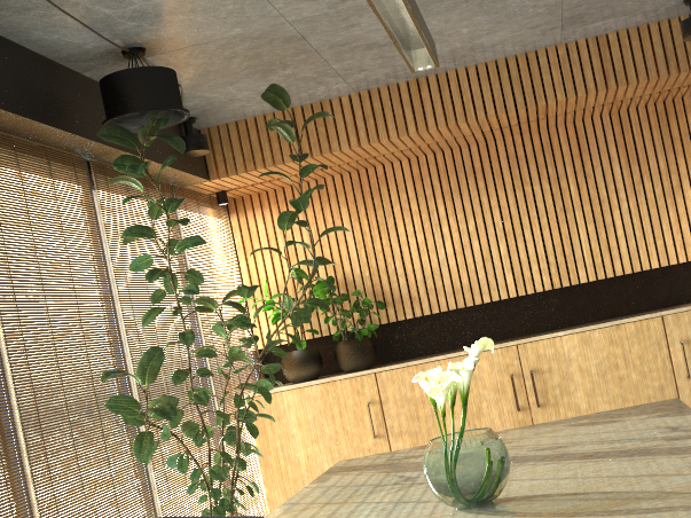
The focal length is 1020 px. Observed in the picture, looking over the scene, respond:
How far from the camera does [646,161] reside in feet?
29.7

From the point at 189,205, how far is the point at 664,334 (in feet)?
13.4

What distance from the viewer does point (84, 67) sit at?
20.8ft

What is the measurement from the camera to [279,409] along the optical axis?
8.84 metres

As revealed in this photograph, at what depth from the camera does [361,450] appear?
8671 millimetres

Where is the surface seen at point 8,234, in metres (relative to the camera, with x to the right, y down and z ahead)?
(-1.82, -0.13, 5.67)

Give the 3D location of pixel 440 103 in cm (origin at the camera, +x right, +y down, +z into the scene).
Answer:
(76, -123, 811)

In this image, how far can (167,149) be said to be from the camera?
7.69 metres

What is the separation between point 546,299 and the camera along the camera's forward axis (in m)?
9.19

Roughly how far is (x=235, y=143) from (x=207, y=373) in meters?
2.35

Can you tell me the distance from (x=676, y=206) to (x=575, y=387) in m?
1.99

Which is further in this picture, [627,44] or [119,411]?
[627,44]

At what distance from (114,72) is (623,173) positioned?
15.7 feet

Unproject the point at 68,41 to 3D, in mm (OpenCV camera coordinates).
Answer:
(-1535, -1203, 5860)

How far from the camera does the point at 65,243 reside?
6.29 metres

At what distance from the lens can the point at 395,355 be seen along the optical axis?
9461mm

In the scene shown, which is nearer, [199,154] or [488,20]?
[488,20]

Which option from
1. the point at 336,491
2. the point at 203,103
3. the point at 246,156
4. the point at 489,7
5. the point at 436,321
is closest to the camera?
the point at 336,491

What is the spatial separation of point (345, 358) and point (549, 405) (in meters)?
1.81

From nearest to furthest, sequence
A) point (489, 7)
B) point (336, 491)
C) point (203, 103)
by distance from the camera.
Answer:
point (336, 491) → point (489, 7) → point (203, 103)

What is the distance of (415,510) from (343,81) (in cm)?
491

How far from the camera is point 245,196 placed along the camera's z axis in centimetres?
960

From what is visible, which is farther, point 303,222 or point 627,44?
point 627,44
